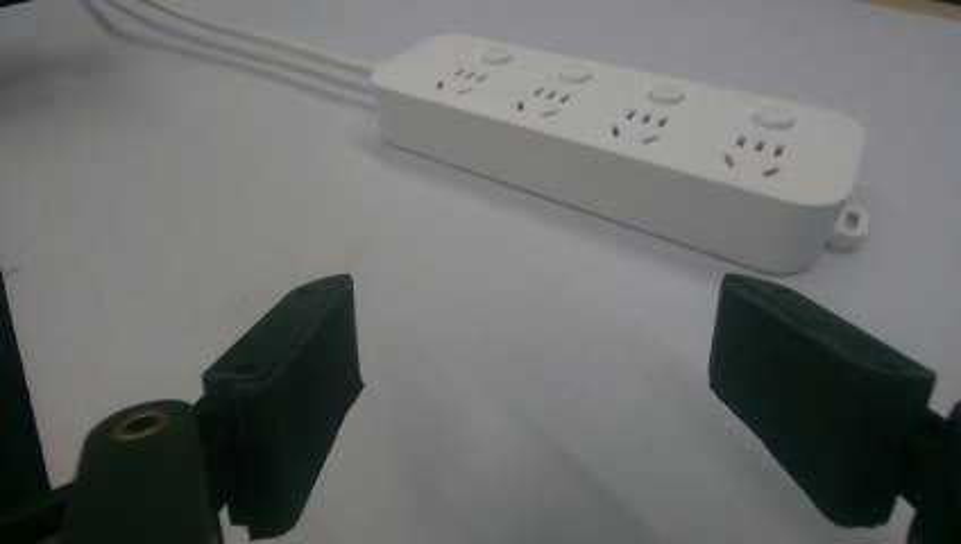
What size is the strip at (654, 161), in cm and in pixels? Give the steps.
Real size ≈ 18.8 cm
Opposite edges: (377, 105), (848, 201)
Size in pixels = √((848 − 377)² + (201 − 105)²) = 481 px
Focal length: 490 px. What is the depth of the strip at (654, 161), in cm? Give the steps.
Depth = focal length × real size ÷ size in pixels = 490 × 18.8 ÷ 481 = 19.2 cm
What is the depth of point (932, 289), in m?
0.165
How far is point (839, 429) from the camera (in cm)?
6.9
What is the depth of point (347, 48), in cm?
33.0
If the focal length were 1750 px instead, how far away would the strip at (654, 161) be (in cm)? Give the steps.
Depth = focal length × real size ÷ size in pixels = 1750 × 18.8 ÷ 481 = 68.4 cm
